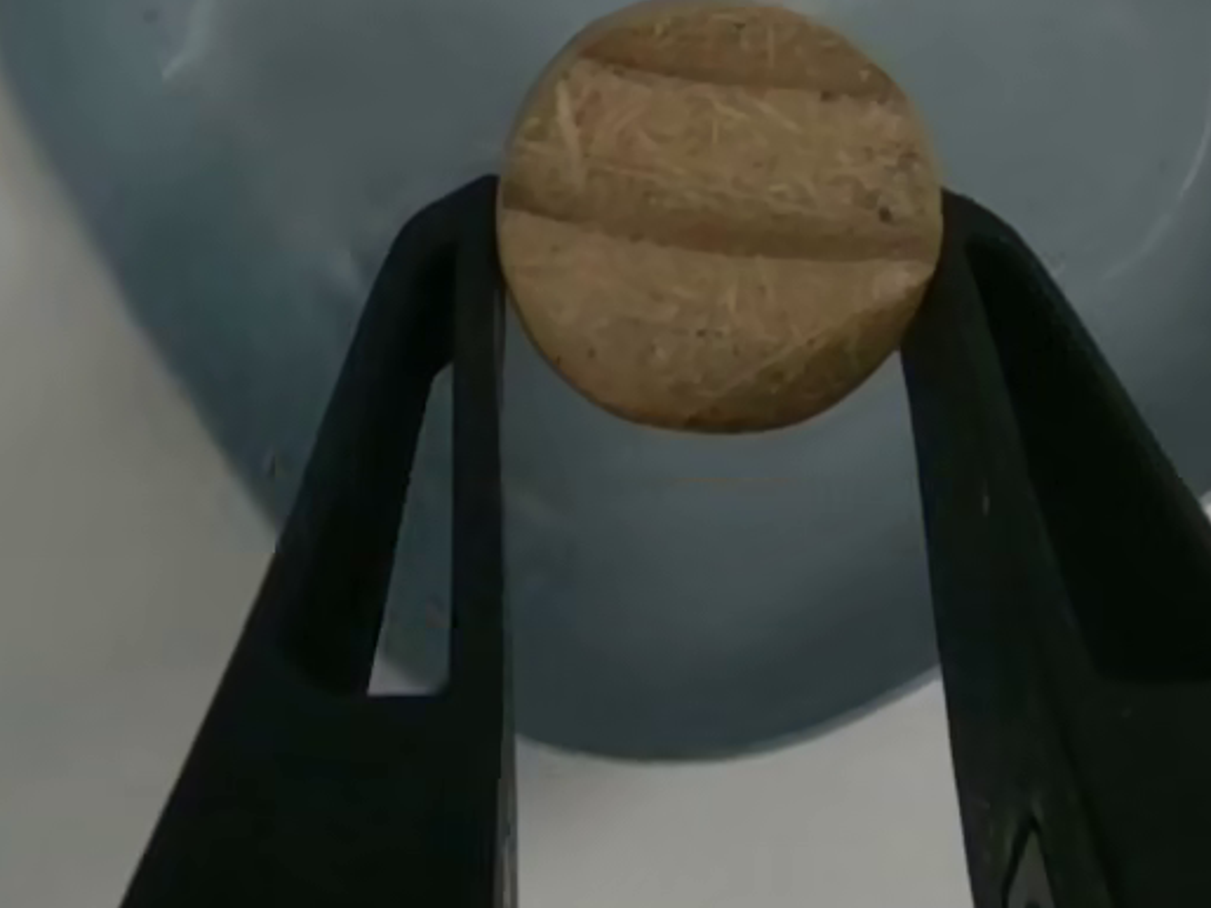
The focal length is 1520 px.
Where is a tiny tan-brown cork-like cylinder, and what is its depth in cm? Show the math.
Pixel: (718, 227)
Endpoints: (502, 185), (940, 248)
Apparent size = √((940 - 502)² + (248 - 185)²) = 443 px
True size ≈ 3.4 cm
Depth = focal length · true size / apparent size = 1520 · 3.4 / 443 = 11.7 cm
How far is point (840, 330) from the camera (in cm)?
11.4
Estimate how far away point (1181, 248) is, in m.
0.18
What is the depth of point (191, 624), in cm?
18.0
